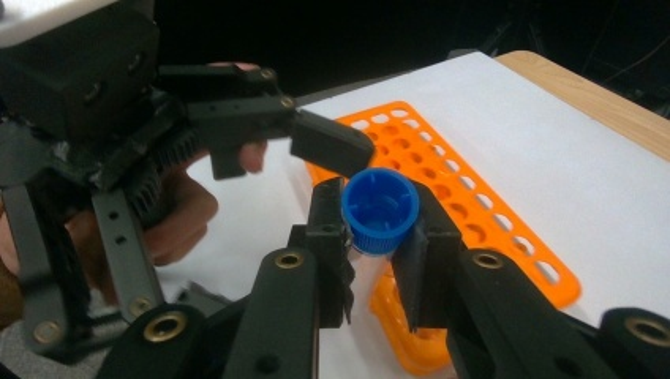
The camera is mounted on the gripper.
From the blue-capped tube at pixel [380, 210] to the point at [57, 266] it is 10.1 centimetres.
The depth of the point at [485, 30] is 139.0 centimetres.
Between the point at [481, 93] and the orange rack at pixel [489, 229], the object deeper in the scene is the point at [481, 93].
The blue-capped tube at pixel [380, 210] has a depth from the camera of 9.1 centimetres.
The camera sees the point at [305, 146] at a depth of 16.8 centimetres.
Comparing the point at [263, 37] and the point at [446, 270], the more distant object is the point at [263, 37].
